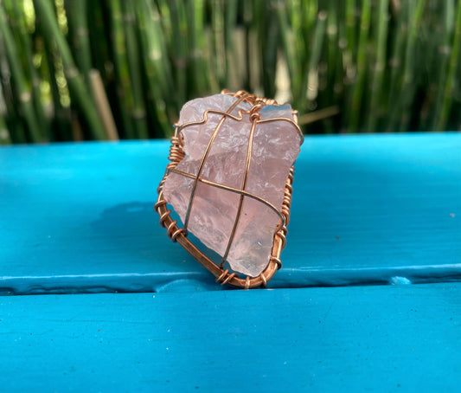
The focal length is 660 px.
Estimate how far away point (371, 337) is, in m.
0.137
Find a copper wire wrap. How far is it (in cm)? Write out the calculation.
Location: (197, 178)
Edge pixels: (228, 92), (230, 284)
Apparent size = √((230 - 228)² + (284 - 92)²) = 192 px
True size ≈ 4.5 cm
Distance from the camera = focal length · true size / apparent size = 660 · 4.5 / 192 = 15.5 cm
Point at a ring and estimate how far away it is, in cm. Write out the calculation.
Location: (232, 185)
Edge pixels: (228, 284), (237, 92)
Apparent size = √((237 - 228)² + (284 - 92)²) = 192 px
True size ≈ 4.5 cm
Distance from the camera = focal length · true size / apparent size = 660 · 4.5 / 192 = 15.5 cm
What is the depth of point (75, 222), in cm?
18.2
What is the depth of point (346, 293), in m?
0.150
